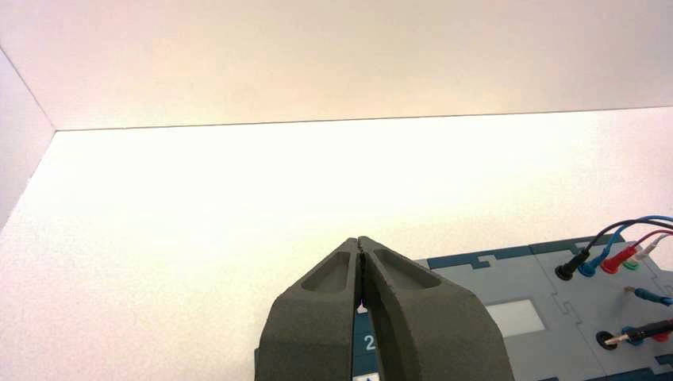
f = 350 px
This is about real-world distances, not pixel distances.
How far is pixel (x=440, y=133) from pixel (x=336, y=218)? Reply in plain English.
Looks like 20.2cm.
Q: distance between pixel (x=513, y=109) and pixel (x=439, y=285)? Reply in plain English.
It comes to 49.3cm.
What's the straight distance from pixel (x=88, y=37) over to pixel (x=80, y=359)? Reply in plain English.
I'd say 31.5cm.
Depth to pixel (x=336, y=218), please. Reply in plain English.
Roughly 35.8cm.
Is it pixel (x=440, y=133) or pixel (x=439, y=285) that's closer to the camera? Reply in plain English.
That's pixel (x=439, y=285).
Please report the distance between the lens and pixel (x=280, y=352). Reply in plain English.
It's 7.0cm away.
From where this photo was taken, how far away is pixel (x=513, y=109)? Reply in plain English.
Maybe 50.0cm.
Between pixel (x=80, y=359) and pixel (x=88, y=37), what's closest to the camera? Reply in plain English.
The closer one is pixel (x=80, y=359).
